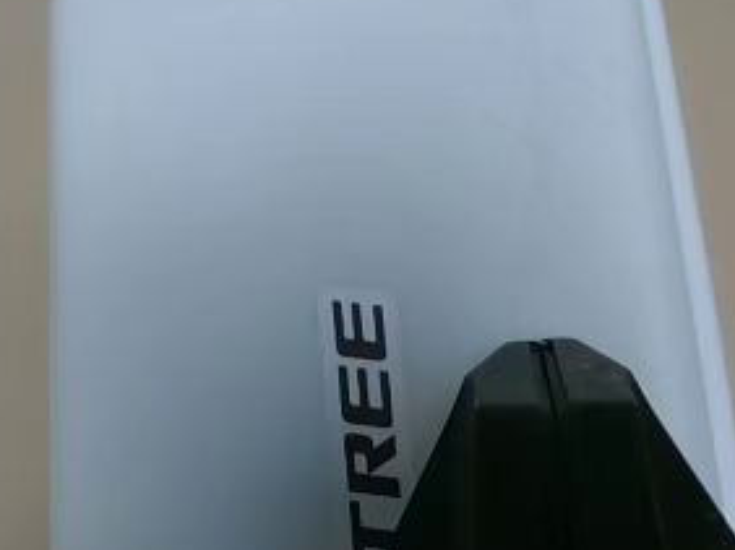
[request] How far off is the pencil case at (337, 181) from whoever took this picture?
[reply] 137 millimetres
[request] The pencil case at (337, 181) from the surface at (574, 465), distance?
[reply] 66 millimetres
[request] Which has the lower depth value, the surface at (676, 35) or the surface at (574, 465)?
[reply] the surface at (574, 465)
